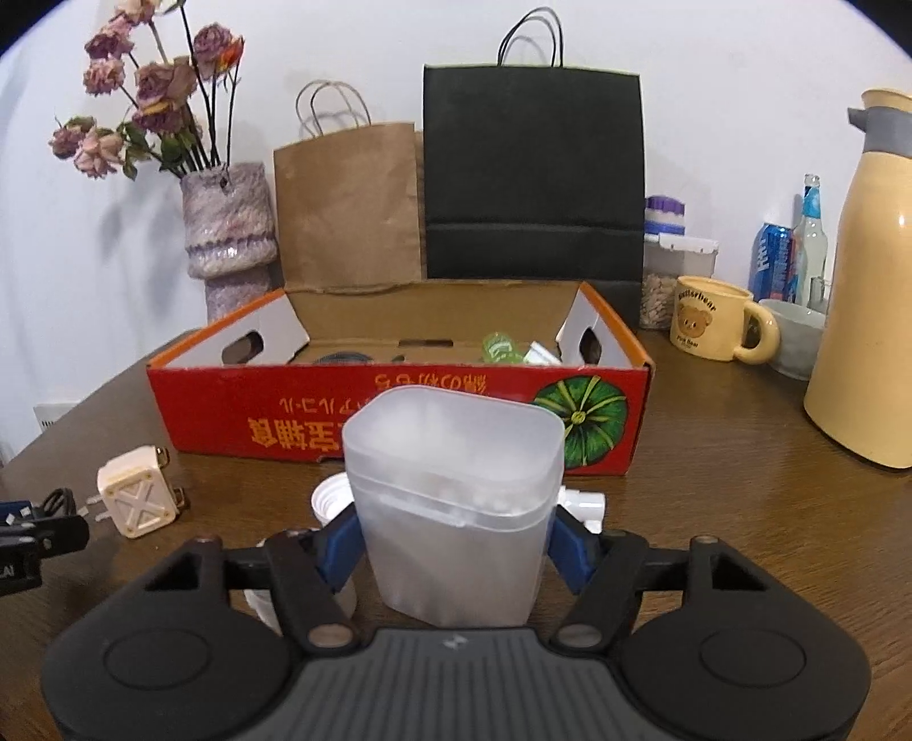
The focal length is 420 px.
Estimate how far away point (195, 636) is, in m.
0.048
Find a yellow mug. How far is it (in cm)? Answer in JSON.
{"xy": [713, 312], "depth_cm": 38.6}
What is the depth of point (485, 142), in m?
0.401
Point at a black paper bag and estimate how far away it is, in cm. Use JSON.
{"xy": [533, 155], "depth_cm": 40.3}
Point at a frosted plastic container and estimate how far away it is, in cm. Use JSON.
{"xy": [454, 479], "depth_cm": 10.0}
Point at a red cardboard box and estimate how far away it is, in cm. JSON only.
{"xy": [245, 387], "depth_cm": 23.4}
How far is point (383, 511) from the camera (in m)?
0.113
